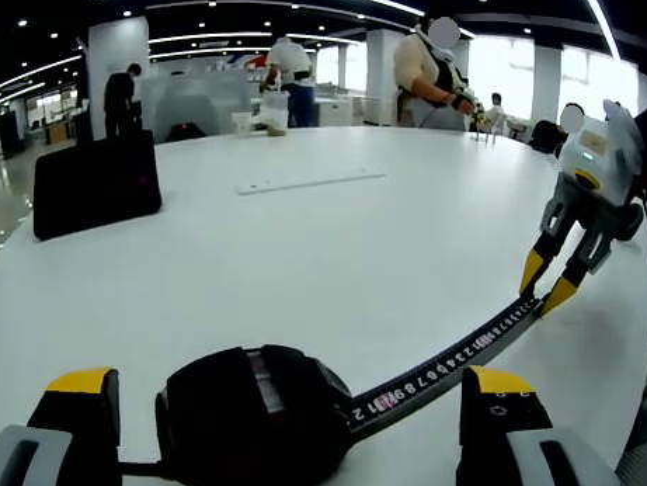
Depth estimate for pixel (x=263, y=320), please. 24 cm
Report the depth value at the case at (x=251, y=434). 8 cm
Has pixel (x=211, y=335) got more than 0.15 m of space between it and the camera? Yes
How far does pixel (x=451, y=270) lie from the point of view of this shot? 32 cm
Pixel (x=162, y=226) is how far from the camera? 37 cm
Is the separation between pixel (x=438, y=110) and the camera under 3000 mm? Yes
